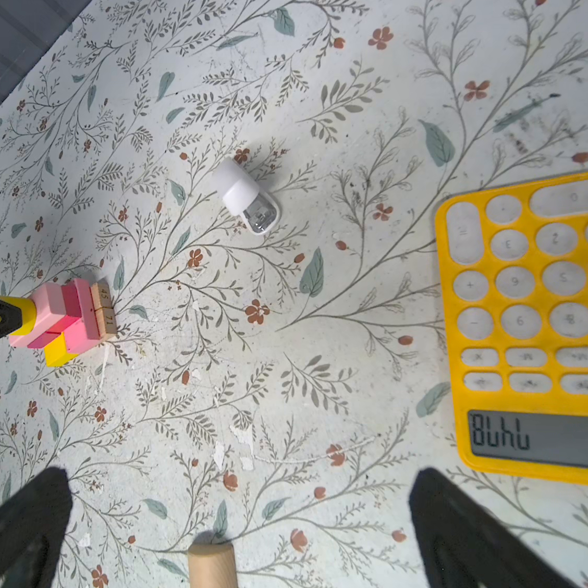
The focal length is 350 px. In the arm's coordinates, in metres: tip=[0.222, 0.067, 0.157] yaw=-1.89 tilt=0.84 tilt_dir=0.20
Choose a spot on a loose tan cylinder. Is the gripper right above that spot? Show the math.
Loose tan cylinder: at (212, 575)
Where the gripper would land: (352, 423)
Gap right in the picture ≈ -0.095 m
Gap up in the picture ≈ -0.094 m
Picture right, in the arm's axes = (cos(yaw), sin(yaw)) = (cos(-1.89), sin(-1.89)) = (-0.314, -0.949)
Picture up, in the arm's axes = (-sin(yaw), cos(yaw)) = (0.949, -0.314)
Move = gap right * picture right + gap up * picture up = -0.095 * (-0.314, -0.949) + (-0.094) * (0.949, -0.314) = (-0.059, 0.120) m
Target = tip + move = (0.222, 0.067) + (-0.059, 0.120) = (0.163, 0.187) m
Length of the move = sqrt((-0.059)^2 + 0.120^2) = 0.134 m
Lined up (within 0.02 m)? 0.134 >= 0.02, so no
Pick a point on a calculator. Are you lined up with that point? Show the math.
Calculator: at (565, 329)
Where the gripper would land: (352, 423)
Gap right in the picture ≈ 0.108 m
Gap up in the picture ≈ 0.047 m
Picture right, in the arm's axes = (cos(yaw), sin(yaw)) = (cos(-1.89), sin(-1.89)) = (-0.314, -0.949)
Picture up, in the arm's axes = (-sin(yaw), cos(yaw)) = (0.949, -0.314)
Move = gap right * picture right + gap up * picture up = 0.108 * (-0.314, -0.949) + 0.047 * (0.949, -0.314) = (0.011, -0.117) m
Target = tip + move = (0.222, 0.067) + (0.011, -0.117) = (0.233, -0.050) m
Length of the move = sqrt(0.011^2 + (-0.117)^2) = 0.118 m
Lined up (within 0.02 m)? 0.118 >= 0.02, so no
